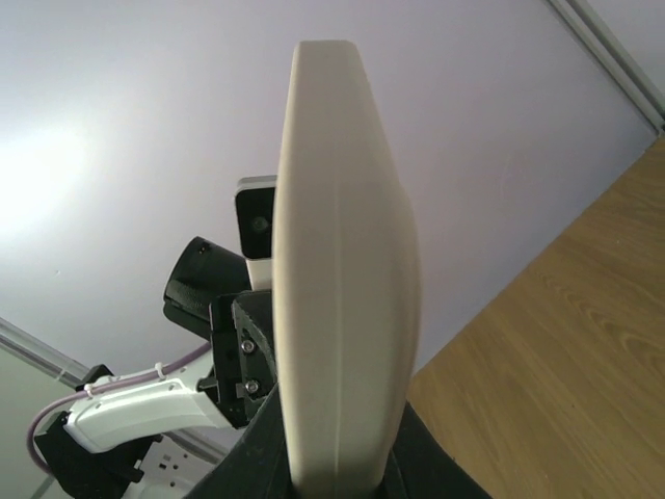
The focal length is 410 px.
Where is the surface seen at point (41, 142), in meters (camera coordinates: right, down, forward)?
(-0.462, -0.170, 0.633)

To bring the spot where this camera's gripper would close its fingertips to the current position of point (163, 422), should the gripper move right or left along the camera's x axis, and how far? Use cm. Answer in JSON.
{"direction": "left", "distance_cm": 16.4}

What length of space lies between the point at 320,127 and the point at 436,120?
0.64 meters

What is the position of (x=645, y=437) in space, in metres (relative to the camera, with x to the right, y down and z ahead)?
(0.298, 0.178, 0.385)

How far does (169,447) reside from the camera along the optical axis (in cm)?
47.6

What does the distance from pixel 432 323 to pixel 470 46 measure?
477 mm

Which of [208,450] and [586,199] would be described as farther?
[208,450]

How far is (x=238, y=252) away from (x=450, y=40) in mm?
478

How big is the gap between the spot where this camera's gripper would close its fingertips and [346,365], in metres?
0.05

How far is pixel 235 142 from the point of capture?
64.7 centimetres

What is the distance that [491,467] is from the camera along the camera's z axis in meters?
0.49

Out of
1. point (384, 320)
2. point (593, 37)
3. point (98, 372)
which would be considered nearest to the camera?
point (384, 320)

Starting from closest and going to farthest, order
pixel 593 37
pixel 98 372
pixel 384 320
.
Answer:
pixel 384 320 → pixel 98 372 → pixel 593 37

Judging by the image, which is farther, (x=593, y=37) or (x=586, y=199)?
(x=586, y=199)

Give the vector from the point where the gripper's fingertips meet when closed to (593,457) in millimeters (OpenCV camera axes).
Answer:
(264, 178, 314)

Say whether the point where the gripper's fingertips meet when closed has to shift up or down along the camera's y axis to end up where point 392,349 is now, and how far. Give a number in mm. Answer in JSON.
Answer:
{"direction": "up", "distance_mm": 20}

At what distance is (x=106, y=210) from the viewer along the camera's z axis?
67.7cm

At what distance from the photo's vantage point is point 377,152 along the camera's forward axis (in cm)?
6.0

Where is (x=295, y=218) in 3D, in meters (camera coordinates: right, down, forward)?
(-0.005, -0.004, 0.052)

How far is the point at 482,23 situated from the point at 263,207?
1.837 ft

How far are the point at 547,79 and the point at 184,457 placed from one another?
0.74 m

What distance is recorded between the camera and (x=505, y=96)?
25.15 inches

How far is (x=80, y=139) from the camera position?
634mm

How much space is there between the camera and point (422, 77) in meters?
0.62

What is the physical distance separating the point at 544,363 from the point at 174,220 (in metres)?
0.60

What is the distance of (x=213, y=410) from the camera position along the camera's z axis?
1.168 ft
